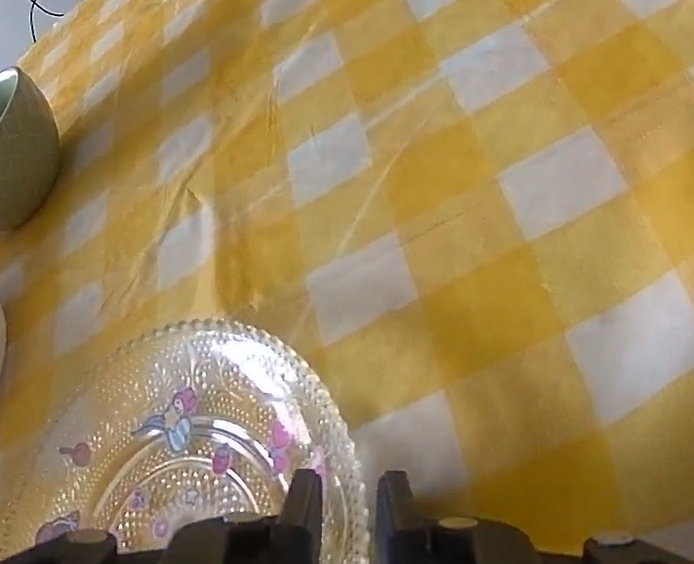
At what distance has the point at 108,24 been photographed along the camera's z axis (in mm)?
418

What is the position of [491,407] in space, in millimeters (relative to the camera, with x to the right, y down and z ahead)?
(33, 28, 157)

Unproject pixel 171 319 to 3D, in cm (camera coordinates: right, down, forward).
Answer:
(-5.9, 1.2, 23.4)

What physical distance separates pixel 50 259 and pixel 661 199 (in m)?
0.26

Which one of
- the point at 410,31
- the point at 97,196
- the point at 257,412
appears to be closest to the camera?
the point at 257,412

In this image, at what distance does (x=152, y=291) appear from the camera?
0.817 feet

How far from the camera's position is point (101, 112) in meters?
0.35

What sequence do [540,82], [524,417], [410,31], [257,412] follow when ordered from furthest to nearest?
[410,31] → [540,82] → [257,412] → [524,417]

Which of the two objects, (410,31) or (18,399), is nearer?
(410,31)

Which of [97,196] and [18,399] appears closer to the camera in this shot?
[18,399]

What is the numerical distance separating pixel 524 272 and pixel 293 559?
10.1 cm

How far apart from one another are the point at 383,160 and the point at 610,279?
0.280 ft

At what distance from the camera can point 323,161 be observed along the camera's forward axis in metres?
0.23

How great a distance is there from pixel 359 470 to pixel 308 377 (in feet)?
0.09

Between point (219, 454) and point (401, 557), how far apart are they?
92 millimetres

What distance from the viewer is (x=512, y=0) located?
219mm

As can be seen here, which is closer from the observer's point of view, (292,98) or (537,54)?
(537,54)

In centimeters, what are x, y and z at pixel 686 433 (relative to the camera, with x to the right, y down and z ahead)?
(6.8, 2.9, 12.8)

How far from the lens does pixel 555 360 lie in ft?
0.50

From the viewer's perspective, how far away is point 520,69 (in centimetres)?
20.2

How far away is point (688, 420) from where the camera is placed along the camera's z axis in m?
0.13

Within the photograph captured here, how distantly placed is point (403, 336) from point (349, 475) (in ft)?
0.13

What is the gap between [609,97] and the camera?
0.588 feet
